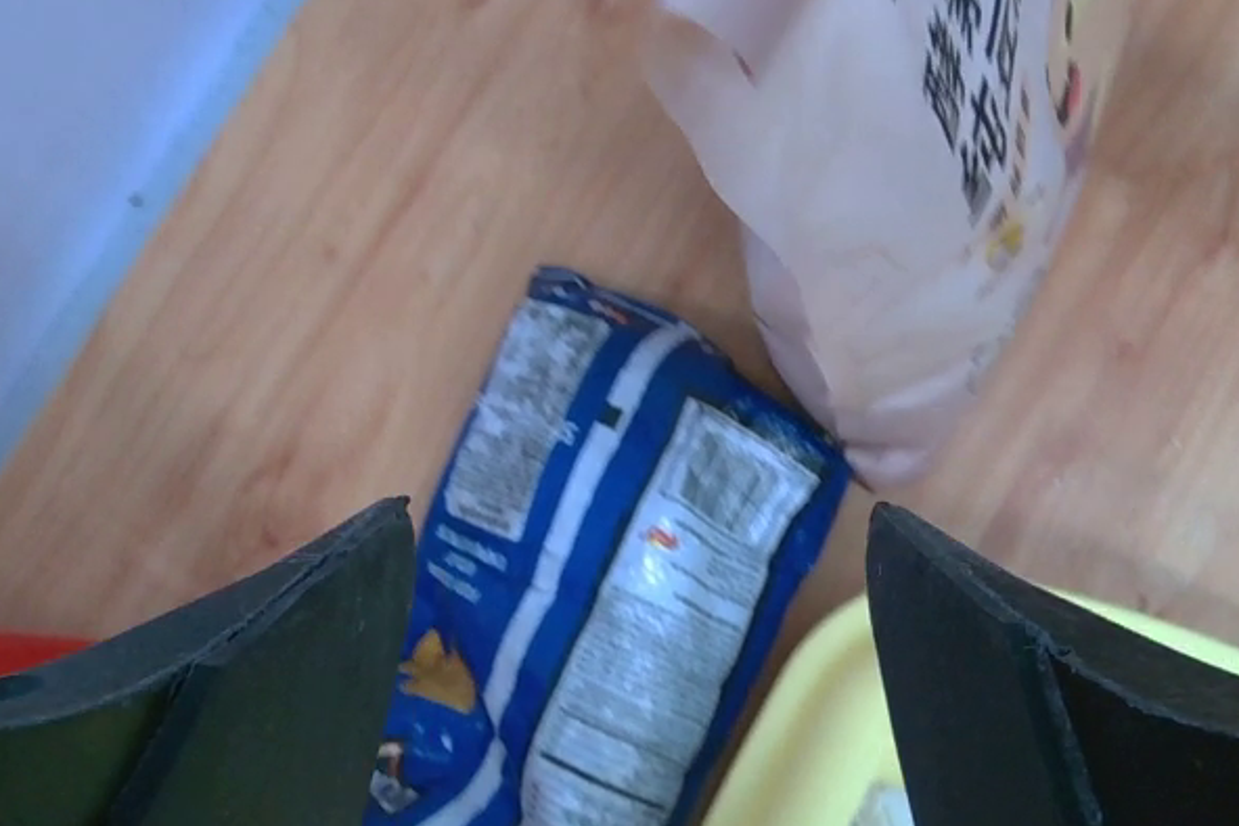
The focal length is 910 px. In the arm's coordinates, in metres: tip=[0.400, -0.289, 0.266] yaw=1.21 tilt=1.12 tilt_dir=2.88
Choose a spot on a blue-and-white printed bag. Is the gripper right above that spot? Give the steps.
Blue-and-white printed bag: at (622, 576)
Where the gripper would land: (755, 579)
Error right in the picture ≈ -0.047 m
Error up in the picture ≈ 0.000 m
Picture right, in the arm's axes = (cos(yaw), sin(yaw)) = (cos(1.21), sin(1.21)) = (0.353, 0.936)
Picture up, in the arm's axes = (-sin(yaw), cos(yaw)) = (-0.936, 0.353)
Move = error right × picture right + error up × picture up = -0.047 × (0.353, 0.936) + 0.000 × (-0.936, 0.353) = (-0.017, -0.044) m
Goal = tip + move = (0.400, -0.289) + (-0.017, -0.044) = (0.383, -0.333) m
Distance to move = √((-0.017)² + (-0.044)²) = 0.047 m
Lined up (within 0.02 m)? 0.047 ≥ 0.02, so no
